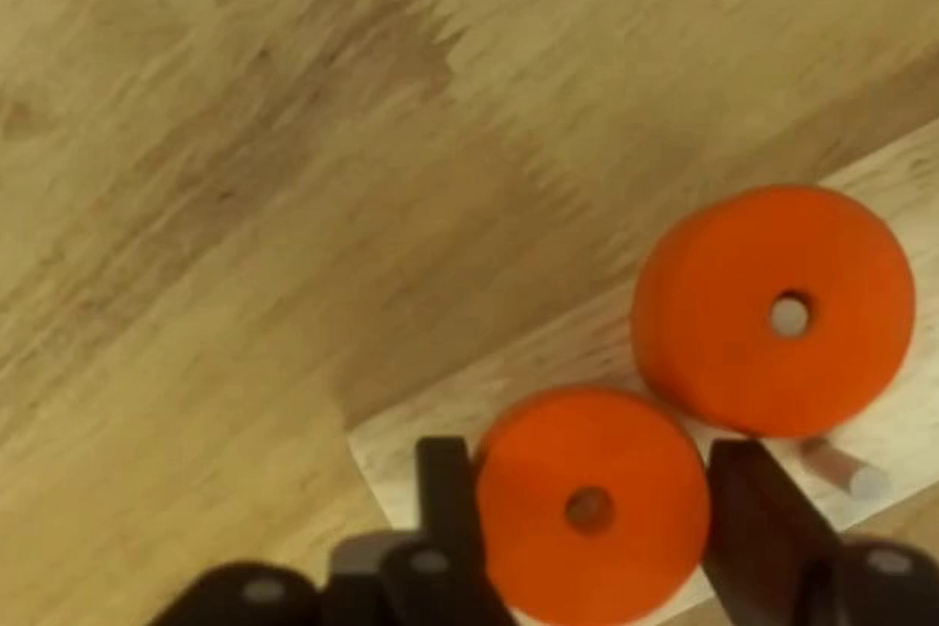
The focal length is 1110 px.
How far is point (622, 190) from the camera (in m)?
0.19
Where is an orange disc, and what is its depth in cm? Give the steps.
Position in the image: (777, 281)
Edges: (633, 310), (915, 310)
Size in pixels = 915 - 633 = 282 px
True size ≈ 3.9 cm
Depth = focal length · true size / size in pixels = 1110 · 3.9 / 282 = 15.4 cm
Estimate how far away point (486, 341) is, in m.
0.19
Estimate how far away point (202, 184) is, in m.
0.19
